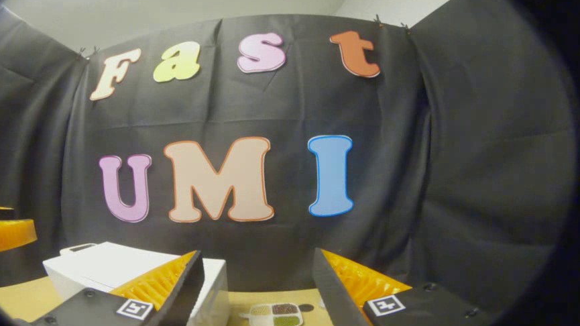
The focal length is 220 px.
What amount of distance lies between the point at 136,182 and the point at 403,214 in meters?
1.05

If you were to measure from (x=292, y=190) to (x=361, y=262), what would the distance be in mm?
440

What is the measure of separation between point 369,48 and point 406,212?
0.80 m

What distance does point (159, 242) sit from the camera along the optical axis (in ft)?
2.13

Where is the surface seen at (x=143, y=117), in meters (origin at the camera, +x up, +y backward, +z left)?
(0.211, -0.701, 0.580)

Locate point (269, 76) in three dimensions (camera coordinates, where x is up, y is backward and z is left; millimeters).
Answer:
(378, -764, 68)

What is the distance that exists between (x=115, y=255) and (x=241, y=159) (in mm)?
540

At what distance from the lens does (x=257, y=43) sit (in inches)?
31.09

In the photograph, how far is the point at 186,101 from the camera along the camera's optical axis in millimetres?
723

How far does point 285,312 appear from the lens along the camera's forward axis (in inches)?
20.93

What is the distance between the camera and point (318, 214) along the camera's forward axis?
71.7 centimetres

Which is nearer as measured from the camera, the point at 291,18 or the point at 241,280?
the point at 241,280

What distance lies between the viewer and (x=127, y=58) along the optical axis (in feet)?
2.42

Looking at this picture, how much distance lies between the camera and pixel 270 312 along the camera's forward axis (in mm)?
534

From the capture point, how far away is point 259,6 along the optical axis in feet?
4.80

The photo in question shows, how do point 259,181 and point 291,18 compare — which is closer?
point 259,181

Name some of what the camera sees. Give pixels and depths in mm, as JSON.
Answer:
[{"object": "microwave oven", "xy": [96, 269], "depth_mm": 278}]
